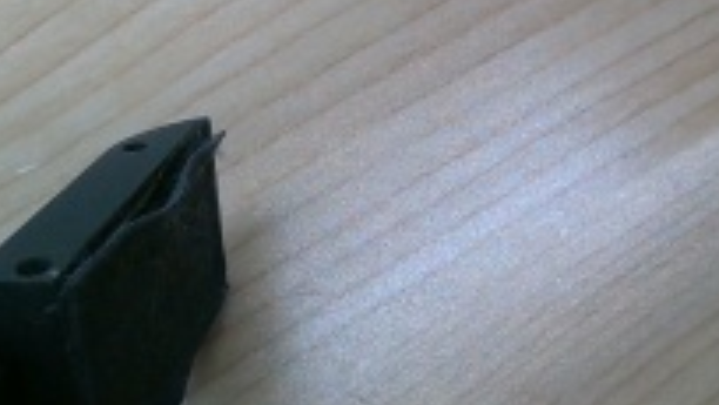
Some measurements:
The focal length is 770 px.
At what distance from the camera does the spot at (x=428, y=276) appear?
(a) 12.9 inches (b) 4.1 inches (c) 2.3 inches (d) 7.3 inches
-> (b) 4.1 inches
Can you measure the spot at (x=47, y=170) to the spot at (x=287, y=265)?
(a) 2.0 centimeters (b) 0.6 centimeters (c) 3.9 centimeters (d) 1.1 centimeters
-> (c) 3.9 centimeters
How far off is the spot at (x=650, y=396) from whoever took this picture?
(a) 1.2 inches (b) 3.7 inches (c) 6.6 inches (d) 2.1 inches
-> (b) 3.7 inches
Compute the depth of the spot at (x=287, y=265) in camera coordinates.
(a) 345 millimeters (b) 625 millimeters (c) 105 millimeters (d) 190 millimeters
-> (c) 105 millimeters
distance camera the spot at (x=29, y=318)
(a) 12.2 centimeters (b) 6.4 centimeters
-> (b) 6.4 centimeters
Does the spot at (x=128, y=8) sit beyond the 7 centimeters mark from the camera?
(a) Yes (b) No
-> (a) Yes
